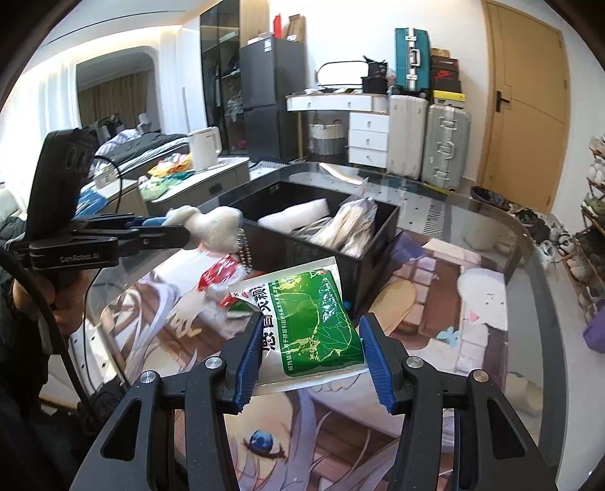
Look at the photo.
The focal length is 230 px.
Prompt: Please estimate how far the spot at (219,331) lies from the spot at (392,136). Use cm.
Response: 191.3 cm

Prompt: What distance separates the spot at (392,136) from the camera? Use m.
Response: 1.608 m

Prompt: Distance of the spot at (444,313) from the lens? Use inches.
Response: 8.5 in

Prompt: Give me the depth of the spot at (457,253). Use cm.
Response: 30.0 cm

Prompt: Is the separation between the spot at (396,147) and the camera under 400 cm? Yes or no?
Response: yes

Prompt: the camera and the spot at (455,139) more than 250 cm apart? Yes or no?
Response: no

